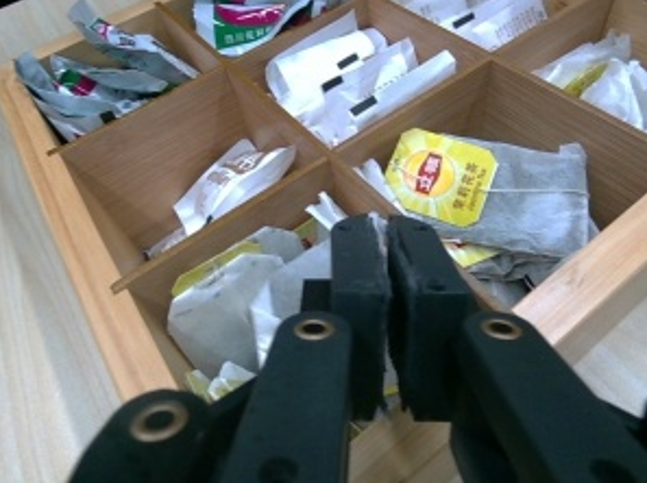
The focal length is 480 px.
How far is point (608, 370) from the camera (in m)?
0.167
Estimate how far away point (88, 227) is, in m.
0.139
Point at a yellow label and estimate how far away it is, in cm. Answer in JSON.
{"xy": [441, 168], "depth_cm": 15.0}
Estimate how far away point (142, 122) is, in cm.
17.4
